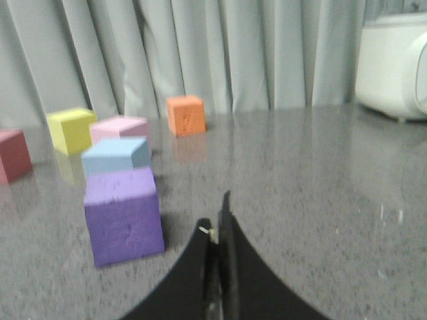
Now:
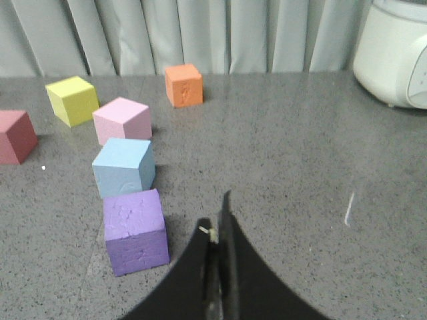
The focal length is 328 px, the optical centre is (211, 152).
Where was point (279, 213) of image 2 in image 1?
[295, 203]
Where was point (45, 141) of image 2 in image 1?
[40, 166]
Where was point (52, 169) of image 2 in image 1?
[41, 185]
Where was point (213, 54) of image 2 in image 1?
[215, 94]
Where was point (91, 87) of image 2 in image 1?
[92, 115]
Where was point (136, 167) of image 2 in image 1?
[129, 155]
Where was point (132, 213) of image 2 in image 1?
[119, 185]
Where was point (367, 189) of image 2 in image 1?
[394, 178]
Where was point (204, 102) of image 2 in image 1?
[207, 131]
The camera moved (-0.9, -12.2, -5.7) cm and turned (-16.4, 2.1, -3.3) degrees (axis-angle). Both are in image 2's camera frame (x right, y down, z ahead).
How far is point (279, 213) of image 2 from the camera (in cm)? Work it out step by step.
Same point in image 1: (295, 203)
Lens distortion: small
Corrected for the turn = (295, 203) rotated by (16.4, -2.1, 3.3) degrees = (282, 113)
Shift in y = 113 - 213 = -100 px
Pixels from centre = 113 - 152 = -39 px
Depth = (focal length × move down - pixels from centre × move ahead) / shift = (328 × (-12.2) - (-39) × (-5.7)) / (-100) = (-4001.6 - 222.3) / (-100) = -4223.9 / (-100) = 42.2 cm
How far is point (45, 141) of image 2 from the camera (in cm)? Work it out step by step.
Same point in image 1: (40, 166)
Lens distortion: small
Corrected for the turn = (40, 166) rotated by (16.4, -2.1, 3.3) degrees = (20, 59)
Shift in y = 59 - 141 = -82 px
Pixels from centre = 59 - 152 = -93 px
Depth = (focal length × move down - pixels from centre × move ahead) / shift = (328 × (-12.2) - (-93) × (-5.7)) / (-82) = (-4001.6 - 530.1) / (-82) = -4531.7 / (-82) = 55.3 cm
